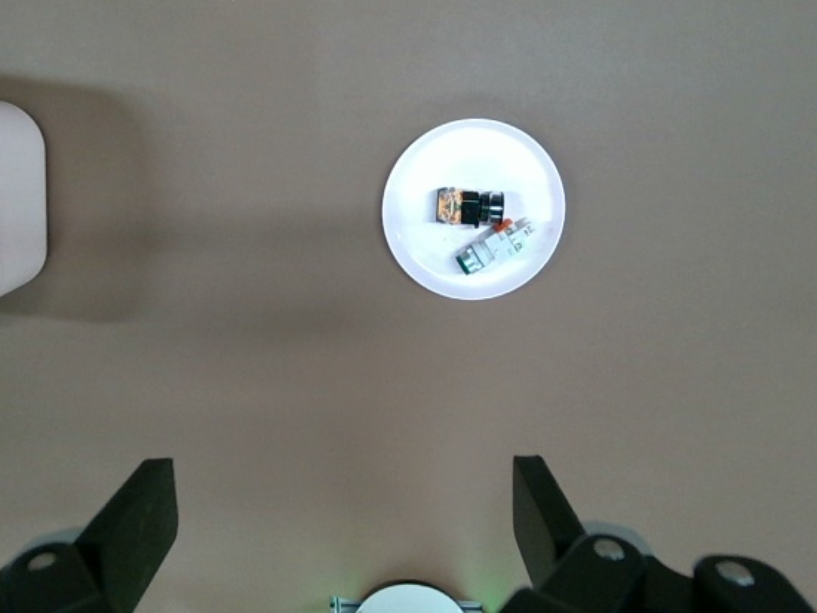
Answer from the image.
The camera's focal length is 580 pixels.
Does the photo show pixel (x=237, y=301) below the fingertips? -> No.
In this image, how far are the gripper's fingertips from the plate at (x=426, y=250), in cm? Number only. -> 44.8
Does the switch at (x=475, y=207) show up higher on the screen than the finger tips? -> Yes.
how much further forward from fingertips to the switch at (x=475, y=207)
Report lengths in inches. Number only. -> 16.6
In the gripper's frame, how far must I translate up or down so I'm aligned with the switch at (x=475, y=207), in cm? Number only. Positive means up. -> 6.4
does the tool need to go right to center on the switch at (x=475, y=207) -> Yes.
